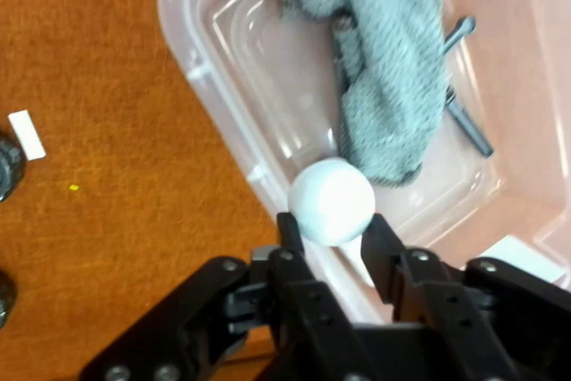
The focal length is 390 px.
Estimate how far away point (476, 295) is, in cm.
11.5
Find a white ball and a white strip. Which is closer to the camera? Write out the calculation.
White ball: at (332, 199), depth ≈ 15.6 cm
White strip: at (19, 118), depth ≈ 30.4 cm
Compare the depths: 15.6 < 30.4
Closer: white ball
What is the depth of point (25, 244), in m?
0.34
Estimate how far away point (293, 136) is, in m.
0.37
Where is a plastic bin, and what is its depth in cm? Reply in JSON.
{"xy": [522, 194], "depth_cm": 43.6}
